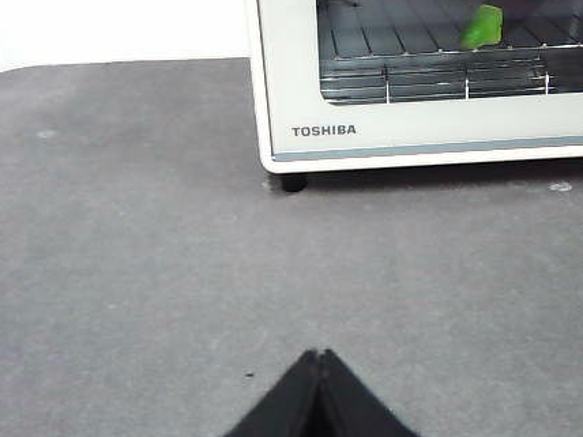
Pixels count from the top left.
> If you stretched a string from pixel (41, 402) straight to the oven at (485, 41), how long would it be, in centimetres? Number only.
31.5
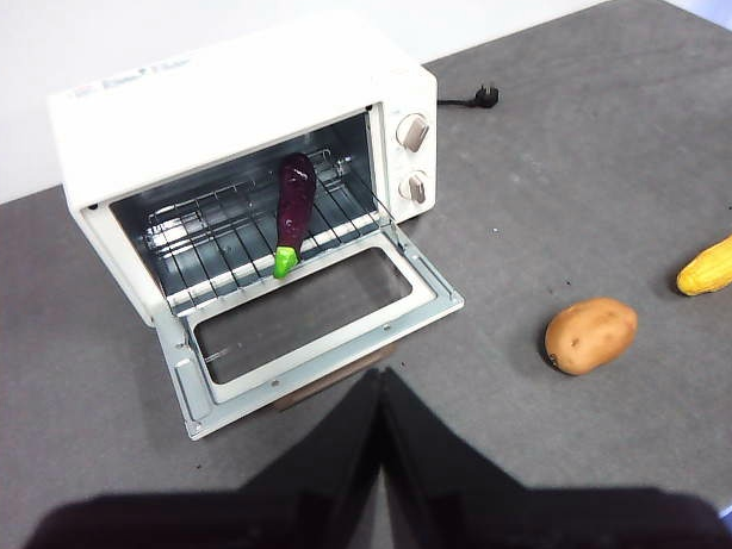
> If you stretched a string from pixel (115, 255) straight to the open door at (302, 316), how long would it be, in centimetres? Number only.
20.4
